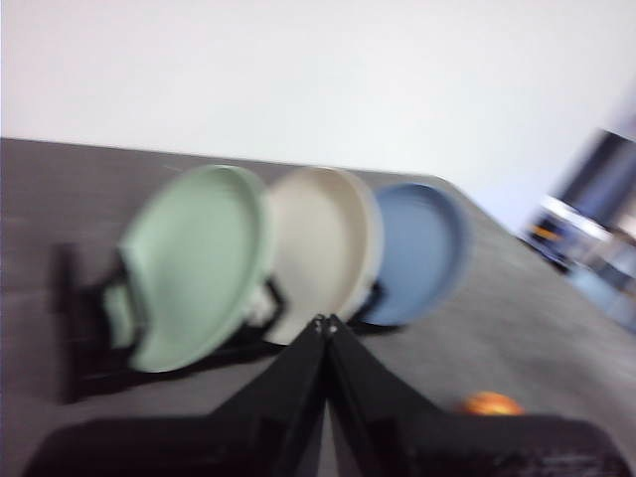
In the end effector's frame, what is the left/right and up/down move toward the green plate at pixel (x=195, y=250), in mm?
128 to the left, 95 down
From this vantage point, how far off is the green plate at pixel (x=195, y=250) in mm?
446
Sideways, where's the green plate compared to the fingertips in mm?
128 to the left
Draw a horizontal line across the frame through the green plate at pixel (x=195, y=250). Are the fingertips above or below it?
below
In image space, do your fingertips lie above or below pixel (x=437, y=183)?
below
